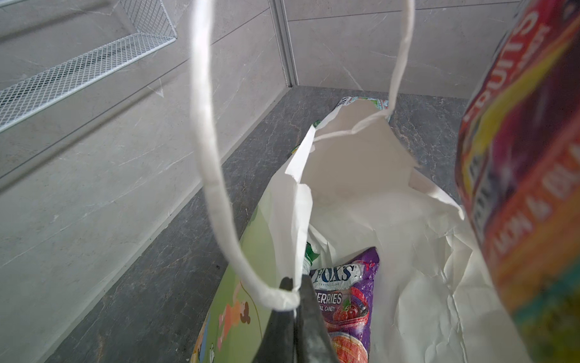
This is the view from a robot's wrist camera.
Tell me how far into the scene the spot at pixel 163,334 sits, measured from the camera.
35.0 cm.
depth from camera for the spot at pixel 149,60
40.7 cm.
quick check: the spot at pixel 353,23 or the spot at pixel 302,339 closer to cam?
The spot at pixel 302,339.
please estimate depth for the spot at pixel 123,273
43.5 cm.
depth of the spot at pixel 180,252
43.4 cm.
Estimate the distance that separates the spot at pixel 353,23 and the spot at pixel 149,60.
53.2 cm.
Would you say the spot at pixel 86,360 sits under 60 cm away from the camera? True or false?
True.
